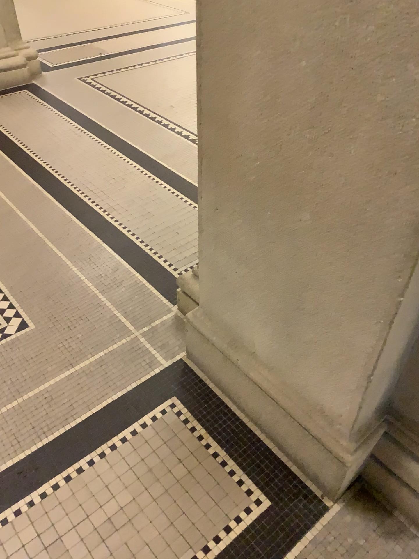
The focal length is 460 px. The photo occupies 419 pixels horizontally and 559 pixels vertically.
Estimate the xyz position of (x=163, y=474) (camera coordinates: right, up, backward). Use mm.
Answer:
(-138, -617, -1428)

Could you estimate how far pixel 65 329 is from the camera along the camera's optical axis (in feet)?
6.15

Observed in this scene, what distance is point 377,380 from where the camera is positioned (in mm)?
1127

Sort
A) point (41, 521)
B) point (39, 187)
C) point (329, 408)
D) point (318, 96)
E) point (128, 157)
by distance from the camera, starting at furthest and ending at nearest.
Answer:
point (128, 157), point (39, 187), point (41, 521), point (329, 408), point (318, 96)

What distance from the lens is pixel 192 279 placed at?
1832 mm

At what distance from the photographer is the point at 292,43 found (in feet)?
2.78

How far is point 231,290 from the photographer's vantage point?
4.52ft

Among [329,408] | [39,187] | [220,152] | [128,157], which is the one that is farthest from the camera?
[128,157]

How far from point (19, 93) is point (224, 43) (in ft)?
11.6

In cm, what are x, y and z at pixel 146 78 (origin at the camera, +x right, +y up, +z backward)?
(-56, 176, -419)

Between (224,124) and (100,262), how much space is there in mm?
1292

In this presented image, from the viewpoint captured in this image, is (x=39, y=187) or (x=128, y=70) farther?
(x=128, y=70)

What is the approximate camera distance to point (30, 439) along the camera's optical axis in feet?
4.94

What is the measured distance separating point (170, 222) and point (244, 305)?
3.95 ft

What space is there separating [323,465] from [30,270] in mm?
1530

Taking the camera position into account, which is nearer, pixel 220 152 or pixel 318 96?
pixel 318 96

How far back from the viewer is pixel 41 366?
1.73 meters

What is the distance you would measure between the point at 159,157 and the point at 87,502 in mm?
2200

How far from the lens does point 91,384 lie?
5.51 feet

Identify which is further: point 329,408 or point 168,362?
point 168,362

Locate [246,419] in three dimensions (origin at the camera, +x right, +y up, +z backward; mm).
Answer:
(127, -487, -1551)

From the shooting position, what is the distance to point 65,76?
167 inches

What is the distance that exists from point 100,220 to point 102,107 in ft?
5.32
